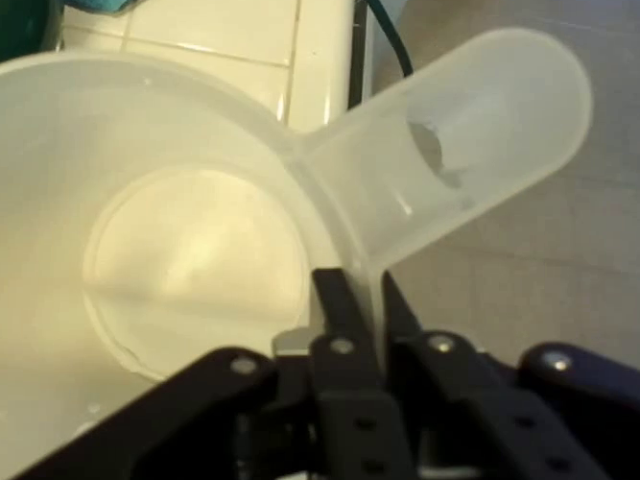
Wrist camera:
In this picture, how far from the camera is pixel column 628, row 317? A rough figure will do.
Close to 156 cm.
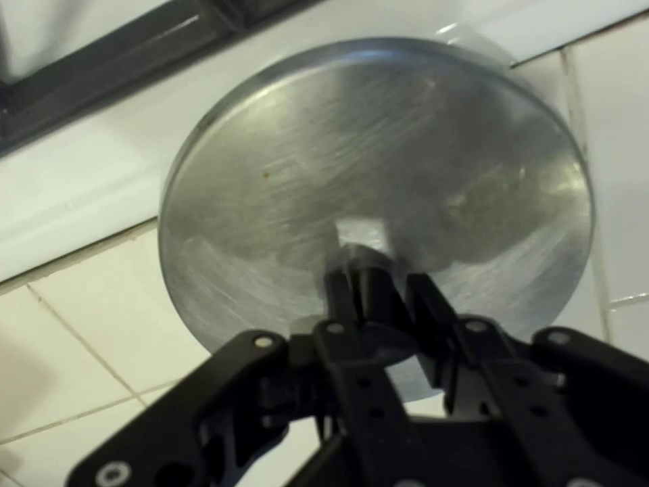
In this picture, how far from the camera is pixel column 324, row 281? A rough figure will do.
Close to 17 cm.
